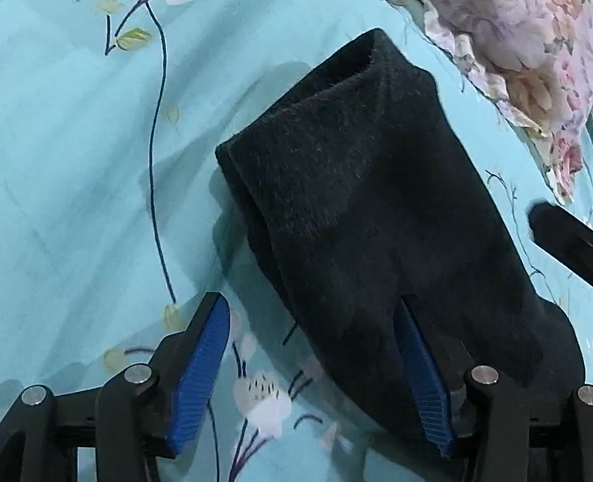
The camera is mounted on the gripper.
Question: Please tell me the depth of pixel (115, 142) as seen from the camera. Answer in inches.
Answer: About 4.5 in.

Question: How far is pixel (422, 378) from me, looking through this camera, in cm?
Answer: About 9.0 cm.

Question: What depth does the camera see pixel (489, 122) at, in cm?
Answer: About 30.1 cm.

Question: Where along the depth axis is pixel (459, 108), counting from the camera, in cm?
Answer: About 27.5 cm.

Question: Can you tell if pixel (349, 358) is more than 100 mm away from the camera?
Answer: Yep.

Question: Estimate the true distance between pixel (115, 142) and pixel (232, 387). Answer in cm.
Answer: About 9.2 cm.

